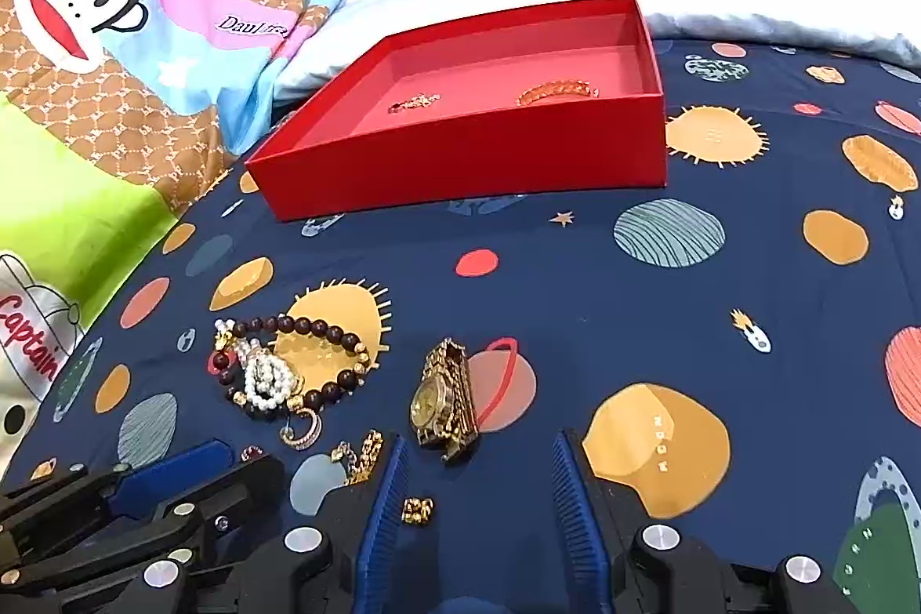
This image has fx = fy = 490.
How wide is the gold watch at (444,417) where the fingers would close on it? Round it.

Somewhere near 2 centimeters.

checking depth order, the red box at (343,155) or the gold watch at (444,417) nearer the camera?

It looks like the gold watch is nearer.

